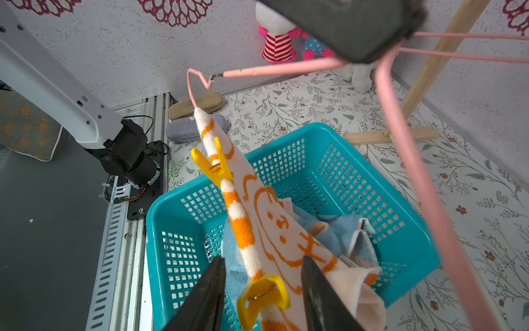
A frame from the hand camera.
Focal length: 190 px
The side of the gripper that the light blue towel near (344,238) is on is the right.
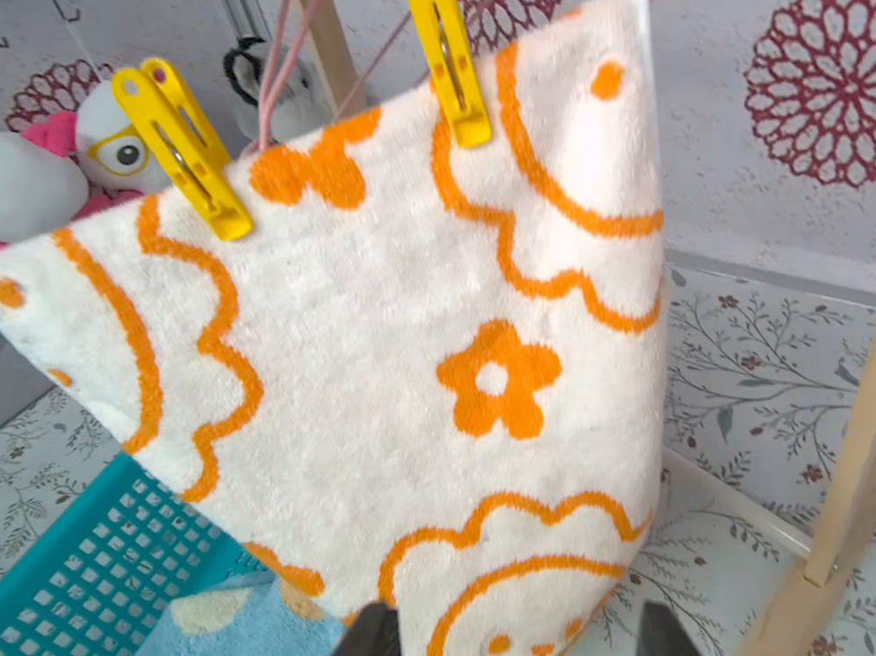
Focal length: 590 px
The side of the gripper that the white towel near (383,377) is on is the left.
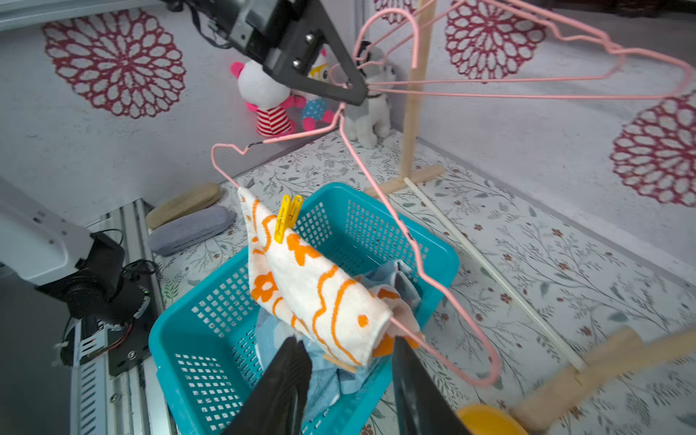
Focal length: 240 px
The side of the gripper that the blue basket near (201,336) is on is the left.
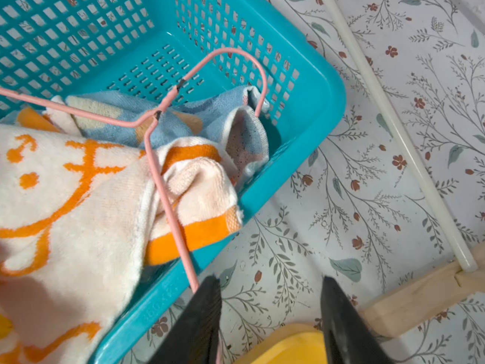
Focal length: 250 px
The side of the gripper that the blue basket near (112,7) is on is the left.
